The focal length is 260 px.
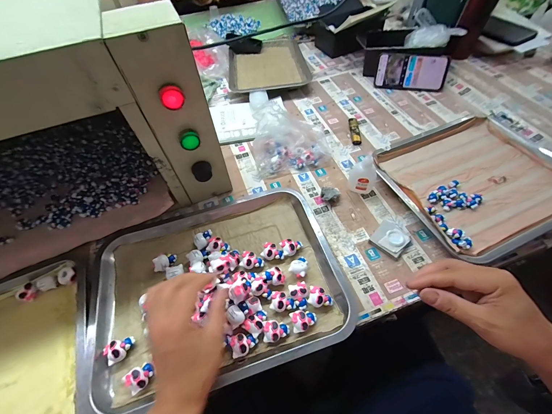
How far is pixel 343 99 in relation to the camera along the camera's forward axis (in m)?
0.64

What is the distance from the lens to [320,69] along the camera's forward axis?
0.72 meters

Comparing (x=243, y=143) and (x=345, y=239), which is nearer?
(x=345, y=239)

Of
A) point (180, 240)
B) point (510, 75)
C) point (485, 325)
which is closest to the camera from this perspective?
point (485, 325)

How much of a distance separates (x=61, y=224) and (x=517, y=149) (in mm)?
841

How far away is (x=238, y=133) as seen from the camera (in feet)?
1.91

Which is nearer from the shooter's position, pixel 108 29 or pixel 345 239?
pixel 108 29

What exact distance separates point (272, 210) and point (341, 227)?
4.92 inches

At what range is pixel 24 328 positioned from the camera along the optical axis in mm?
369

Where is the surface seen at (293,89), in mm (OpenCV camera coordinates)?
(46, -304, 668)

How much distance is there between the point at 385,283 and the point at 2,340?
55.2cm

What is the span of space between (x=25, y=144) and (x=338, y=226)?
2.085 feet

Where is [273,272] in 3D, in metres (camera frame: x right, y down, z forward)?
(-0.003, 0.096, 0.378)

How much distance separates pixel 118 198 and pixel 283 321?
0.36m

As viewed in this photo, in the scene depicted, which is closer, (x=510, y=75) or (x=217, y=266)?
(x=217, y=266)

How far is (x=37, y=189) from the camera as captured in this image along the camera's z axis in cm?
50.2

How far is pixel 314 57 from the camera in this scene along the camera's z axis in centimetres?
75.6

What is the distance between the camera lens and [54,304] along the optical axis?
1.257 ft

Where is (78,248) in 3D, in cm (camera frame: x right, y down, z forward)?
(-33.2, 6.9, 43.4)

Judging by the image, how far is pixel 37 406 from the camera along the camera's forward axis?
315 mm

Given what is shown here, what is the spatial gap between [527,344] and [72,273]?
1.839ft

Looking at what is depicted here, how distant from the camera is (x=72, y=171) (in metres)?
0.50

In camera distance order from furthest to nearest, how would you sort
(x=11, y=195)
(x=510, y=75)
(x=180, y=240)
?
1. (x=510, y=75)
2. (x=11, y=195)
3. (x=180, y=240)
